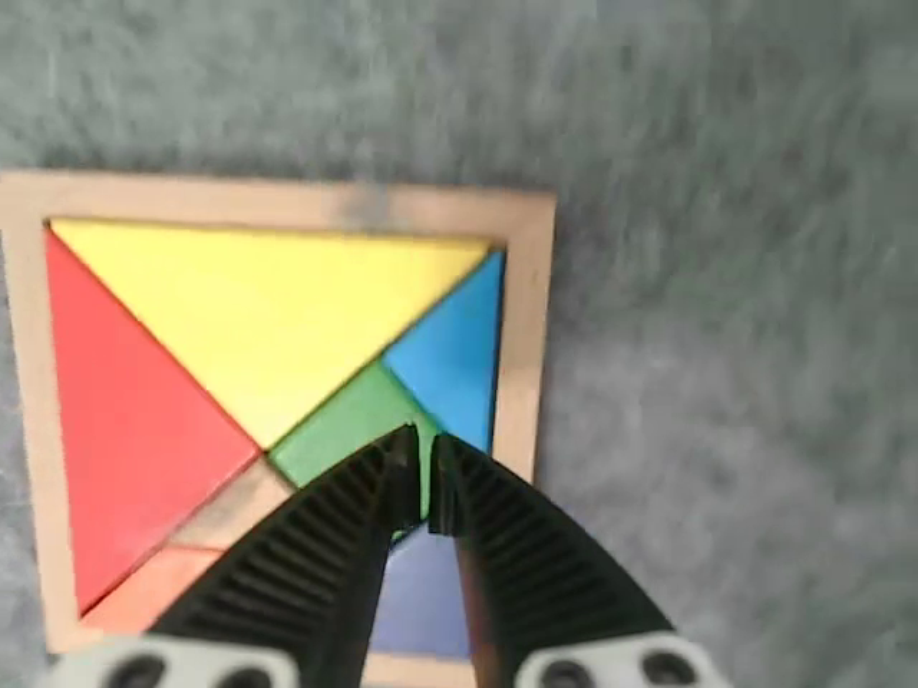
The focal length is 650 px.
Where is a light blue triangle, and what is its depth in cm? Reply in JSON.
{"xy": [445, 359], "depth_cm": 15.4}
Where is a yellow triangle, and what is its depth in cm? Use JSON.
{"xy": [273, 316], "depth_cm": 15.7}
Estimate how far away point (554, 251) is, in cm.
14.8
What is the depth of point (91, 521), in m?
0.173
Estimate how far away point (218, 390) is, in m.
0.162
